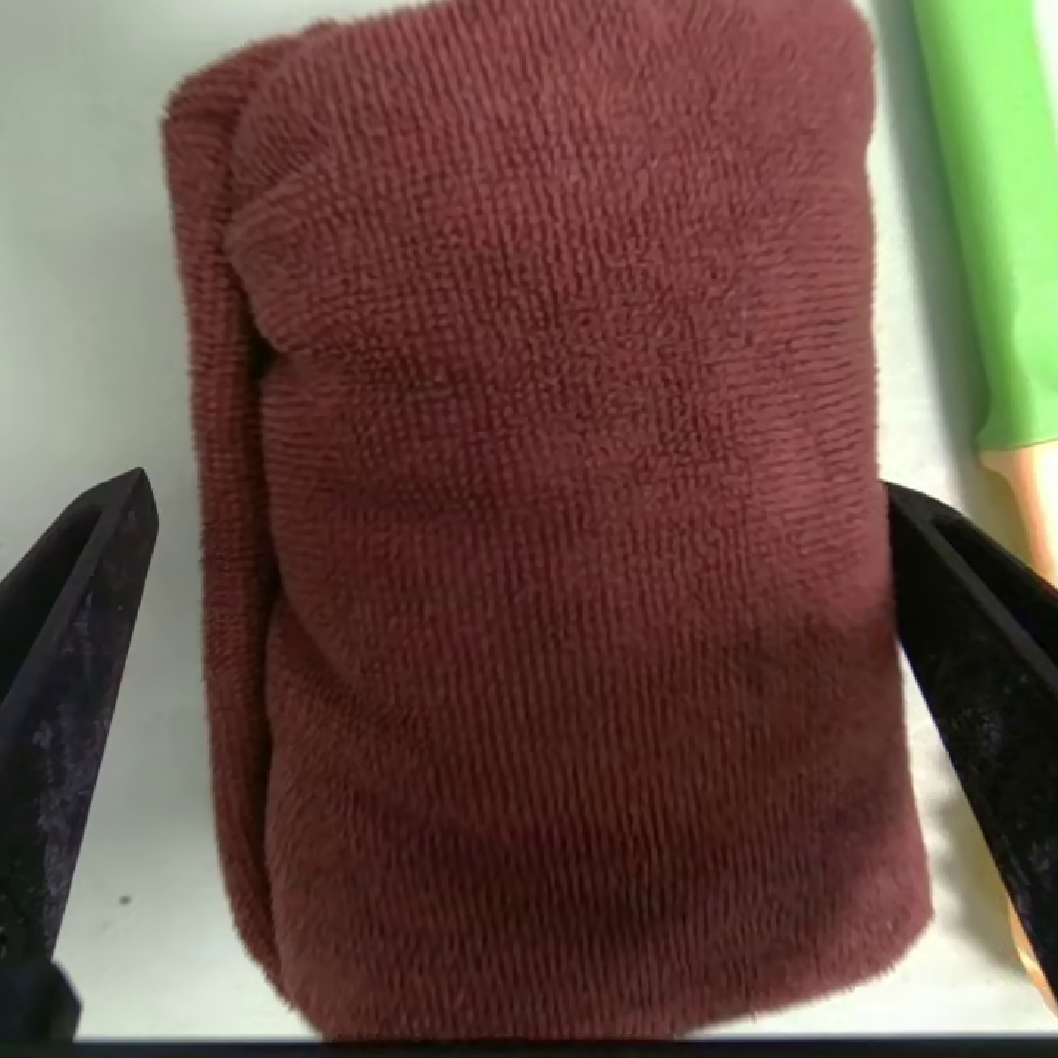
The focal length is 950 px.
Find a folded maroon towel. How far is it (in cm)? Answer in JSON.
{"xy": [551, 515], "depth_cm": 9.0}
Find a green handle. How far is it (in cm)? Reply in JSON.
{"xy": [1014, 249], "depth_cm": 13.1}
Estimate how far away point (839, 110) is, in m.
0.096
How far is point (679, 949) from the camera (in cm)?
10.0
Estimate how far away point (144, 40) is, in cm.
14.4
